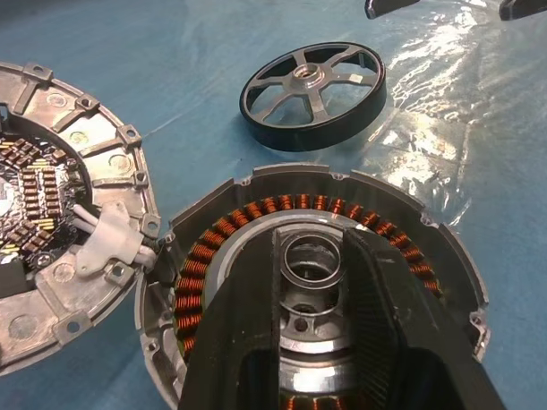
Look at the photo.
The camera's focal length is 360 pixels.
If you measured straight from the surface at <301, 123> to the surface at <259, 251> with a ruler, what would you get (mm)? 140 mm
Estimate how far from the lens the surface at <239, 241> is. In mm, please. 112 mm
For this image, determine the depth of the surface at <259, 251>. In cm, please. 8.6 cm
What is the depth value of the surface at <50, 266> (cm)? 9.3 cm
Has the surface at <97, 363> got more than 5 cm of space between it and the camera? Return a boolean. True
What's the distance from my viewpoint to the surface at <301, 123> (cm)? 21.0 cm
